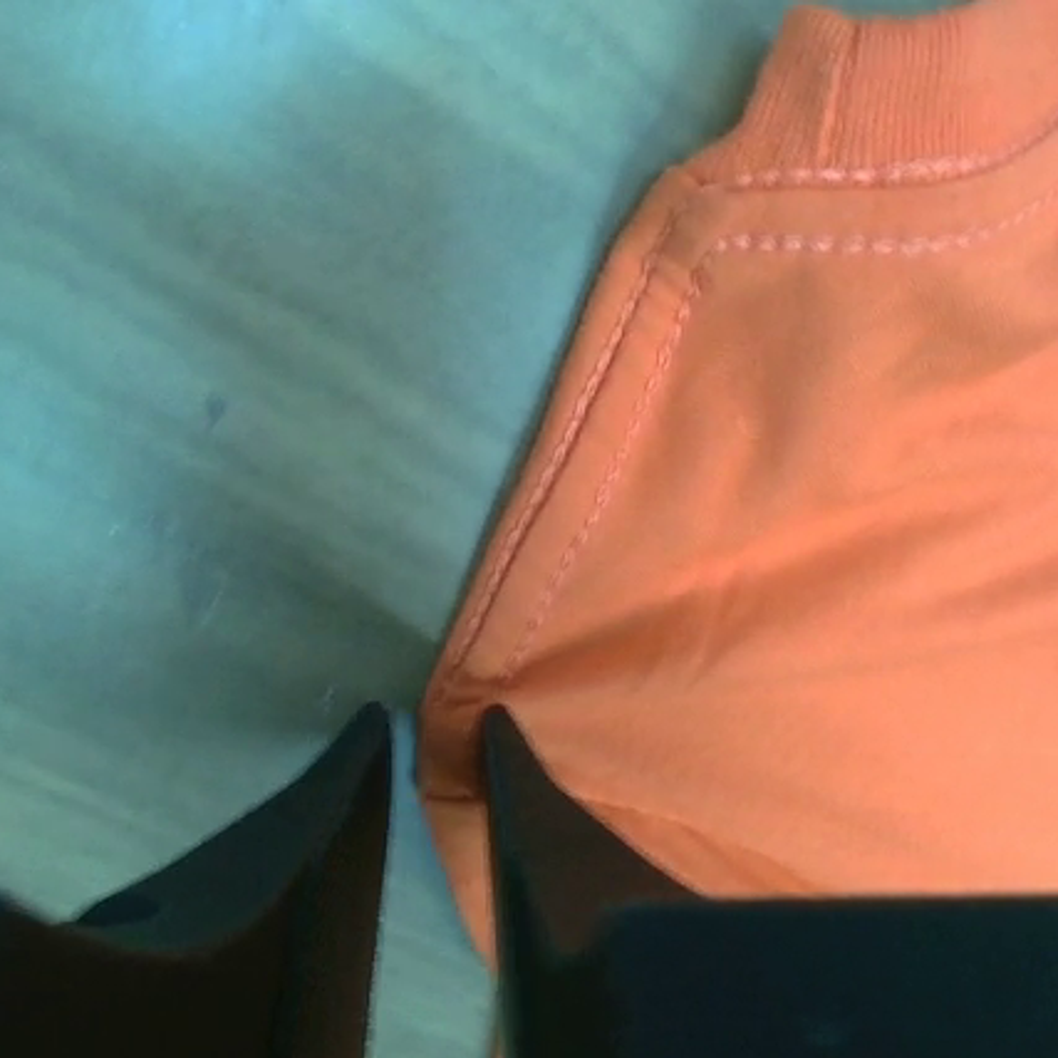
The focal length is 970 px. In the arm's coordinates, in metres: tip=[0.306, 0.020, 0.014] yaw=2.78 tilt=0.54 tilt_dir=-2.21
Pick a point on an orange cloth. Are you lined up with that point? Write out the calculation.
Orange cloth: at (865, 595)
Where the gripper would land: (432, 704)
Offset right in the image ≈ 0.071 m
Offset up in the image ≈ 0.014 m
Image right, in the arm's axes = (cos(yaw), sin(yaw)) = (cos(2.78), sin(2.78)) = (-0.935, 0.354)
Image up, in the arm's axes = (-sin(yaw), cos(yaw)) = (-0.354, -0.935)
Move = offset right × image right + offset up × image up = 0.071 × (-0.935, 0.354) + 0.014 × (-0.354, -0.935) = (-0.071, 0.012) m
New position = tip + move = (0.306, 0.020) + (-0.071, 0.012) = (0.235, 0.032) m
Length of the move = √((-0.071)² + 0.012²) = 0.072 m
Lined up (within 0.02 m)? 0.072 ≥ 0.02, so no
